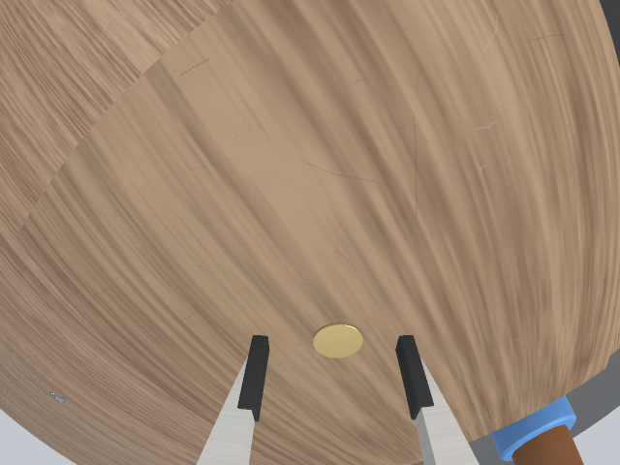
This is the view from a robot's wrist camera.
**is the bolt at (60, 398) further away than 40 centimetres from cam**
no

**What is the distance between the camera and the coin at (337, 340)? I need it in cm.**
14.6 centimetres

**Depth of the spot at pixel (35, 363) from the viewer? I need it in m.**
0.195 metres

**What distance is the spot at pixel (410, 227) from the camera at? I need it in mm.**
118 millimetres

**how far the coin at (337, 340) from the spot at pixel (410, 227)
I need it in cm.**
6.7 centimetres

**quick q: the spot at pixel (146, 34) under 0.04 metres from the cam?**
no

